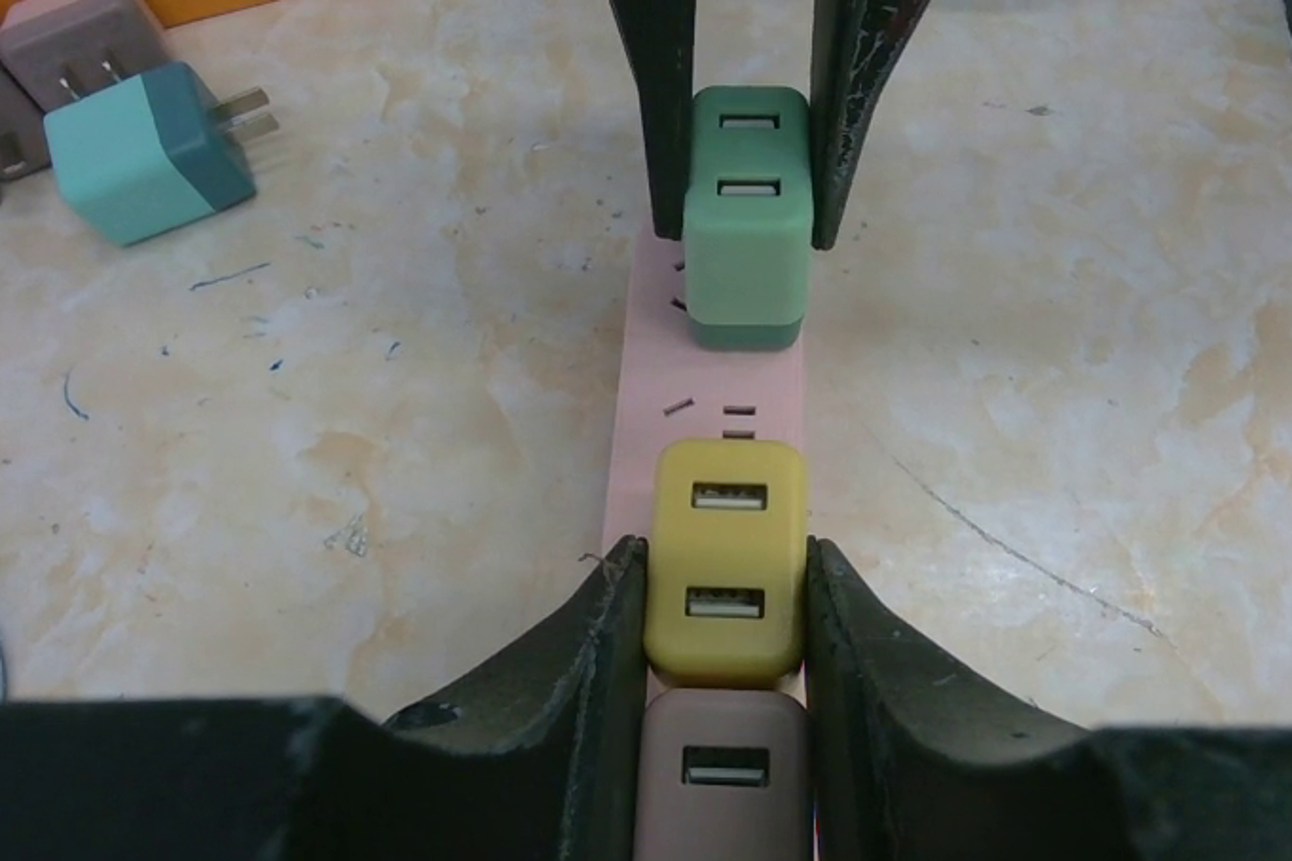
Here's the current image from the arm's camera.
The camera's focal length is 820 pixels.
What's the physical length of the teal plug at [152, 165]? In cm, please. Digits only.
6.2

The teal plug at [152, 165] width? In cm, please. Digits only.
4.4

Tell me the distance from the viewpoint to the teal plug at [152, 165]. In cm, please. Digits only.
23.6

